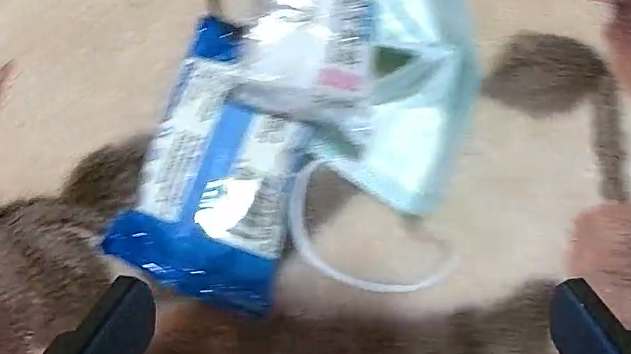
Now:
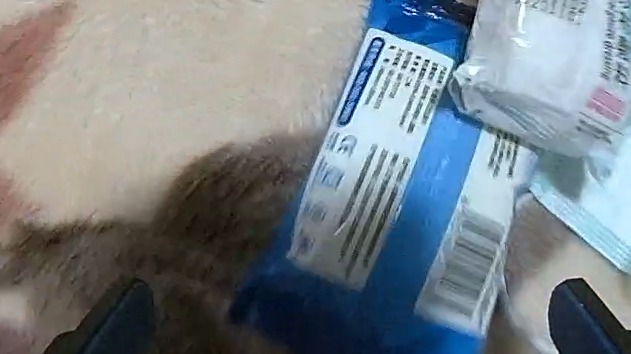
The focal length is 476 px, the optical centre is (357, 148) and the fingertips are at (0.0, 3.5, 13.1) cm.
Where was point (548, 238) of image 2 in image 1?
[339, 193]
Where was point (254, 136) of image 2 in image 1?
[122, 138]
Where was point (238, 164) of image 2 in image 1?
[112, 156]
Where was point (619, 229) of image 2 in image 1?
[400, 180]
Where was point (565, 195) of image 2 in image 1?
[349, 158]
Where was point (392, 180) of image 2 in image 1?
[195, 152]
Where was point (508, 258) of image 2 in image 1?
[303, 207]
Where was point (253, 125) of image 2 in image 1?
[121, 131]
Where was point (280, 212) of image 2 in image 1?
[138, 185]
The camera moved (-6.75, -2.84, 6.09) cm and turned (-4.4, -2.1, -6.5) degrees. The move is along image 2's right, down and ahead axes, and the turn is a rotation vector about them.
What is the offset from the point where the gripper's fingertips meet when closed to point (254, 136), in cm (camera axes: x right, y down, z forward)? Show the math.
Match in image 1: (122, 138)
Lens distortion: too large to triangulate
Depth by eye ≈ 14.1 cm
Right of the camera = (x − centre x) × depth / focal length = (254 − 357) × 14.1 / 476 = -3.1 cm
Down from the camera = (y − centre y) × depth / focal length = (136 − 148) × 14.1 / 476 = -0.4 cm
Offset = (right, down, depth) − fingertips = (-3.1, -0.4, 14.1) − (0.0, 3.5, 13.1) = (-3.1, -3.9, 1.0) cm
If I closed now, would that point be between the fingertips? no
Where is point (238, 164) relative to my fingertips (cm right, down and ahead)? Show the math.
Match in image 1: (112, 156)
Lens distortion: too large to triangulate
Depth by eye ≈ 13.7 cm
Right of the camera = (x − centre x) × depth / focal length = (238 − 357) × 13.7 / 476 = -3.4 cm
Down from the camera = (y − centre y) × depth / focal length = (164 − 148) × 13.7 / 476 = 0.5 cm
Offset = (right, down, depth) − fingertips = (-3.4, 0.5, 13.7) − (0.0, 3.5, 13.1) = (-3.4, -3.0, 0.6) cm
If I closed now, would that point be between the fingertips? no
